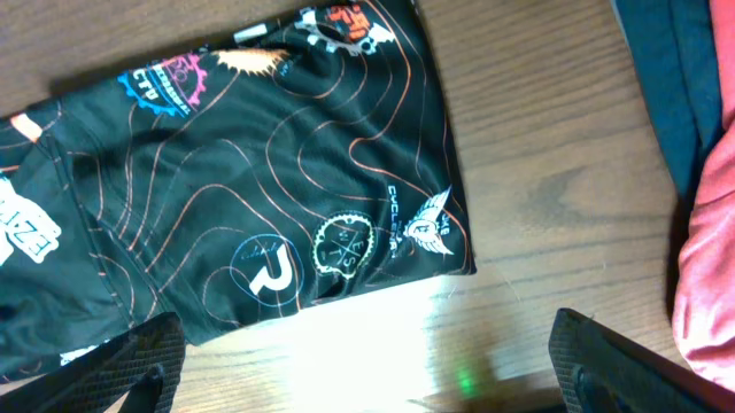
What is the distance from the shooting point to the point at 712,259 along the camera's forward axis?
0.707ft

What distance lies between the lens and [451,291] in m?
0.26

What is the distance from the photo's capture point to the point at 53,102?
20.3 centimetres

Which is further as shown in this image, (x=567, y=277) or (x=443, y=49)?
(x=567, y=277)

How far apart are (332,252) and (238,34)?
0.13 metres

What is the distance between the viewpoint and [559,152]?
21.7cm

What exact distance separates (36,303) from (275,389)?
0.17 metres

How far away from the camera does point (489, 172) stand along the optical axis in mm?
222

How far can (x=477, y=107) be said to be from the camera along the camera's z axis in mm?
207

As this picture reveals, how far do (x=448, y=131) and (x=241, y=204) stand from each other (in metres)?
0.12

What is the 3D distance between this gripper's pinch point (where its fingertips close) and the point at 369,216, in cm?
12.3

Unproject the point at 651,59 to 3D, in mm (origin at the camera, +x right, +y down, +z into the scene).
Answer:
(147, -75, 189)

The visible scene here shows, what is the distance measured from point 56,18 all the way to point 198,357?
23.4cm

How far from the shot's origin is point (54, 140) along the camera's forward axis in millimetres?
208

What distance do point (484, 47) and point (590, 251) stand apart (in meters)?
0.15

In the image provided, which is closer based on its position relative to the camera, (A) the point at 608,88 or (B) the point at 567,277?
(A) the point at 608,88

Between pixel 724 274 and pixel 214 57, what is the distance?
308 mm

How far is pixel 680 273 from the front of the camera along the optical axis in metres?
0.23

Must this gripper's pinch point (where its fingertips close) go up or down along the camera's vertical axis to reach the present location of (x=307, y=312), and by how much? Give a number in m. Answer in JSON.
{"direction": "down", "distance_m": 0.042}

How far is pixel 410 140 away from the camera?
20.2 centimetres

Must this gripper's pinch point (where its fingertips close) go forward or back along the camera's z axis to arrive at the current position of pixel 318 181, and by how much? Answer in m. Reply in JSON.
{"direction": "forward", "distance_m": 0.114}

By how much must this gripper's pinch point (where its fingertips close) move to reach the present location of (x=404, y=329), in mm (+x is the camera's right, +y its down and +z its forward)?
(30, 57, 177)

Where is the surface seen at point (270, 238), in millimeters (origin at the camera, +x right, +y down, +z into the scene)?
(-55, 19, 218)

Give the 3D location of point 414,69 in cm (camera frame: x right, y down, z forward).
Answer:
(2.6, -7.0, 19.1)
